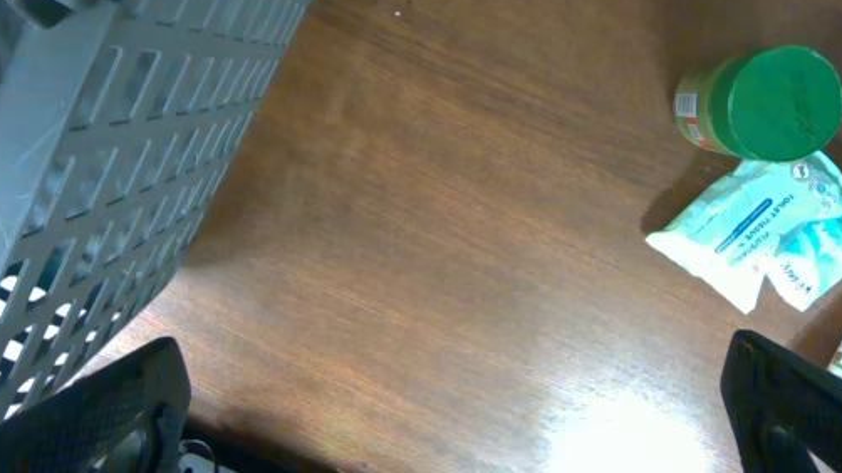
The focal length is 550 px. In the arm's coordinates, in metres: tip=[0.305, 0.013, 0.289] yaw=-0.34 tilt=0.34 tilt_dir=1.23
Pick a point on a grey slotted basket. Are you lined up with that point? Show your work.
Grey slotted basket: pixel (135, 84)
Where the gripper would land: (458, 172)
Gap right in the image ≈ -0.108 m
Gap up in the image ≈ 0.052 m
Image right, in the arm's axes = (cos(yaw), sin(yaw)) = (cos(-0.34), sin(-0.34)) = (0.943, -0.333)
Image up, in the arm's axes = (-sin(yaw), cos(yaw)) = (0.333, 0.943)
Move = gap right × image right + gap up × image up = -0.108 × (0.943, -0.333) + 0.052 × (0.333, 0.943) = (-0.085, 0.085) m
Goal = tip + move = (0.305, 0.013) + (-0.085, 0.085) = (0.220, 0.098) m
Distance to move = √((-0.085)² + 0.085²) = 0.120 m
Lined up (within 0.02 m)? 0.120 ≥ 0.02, so no
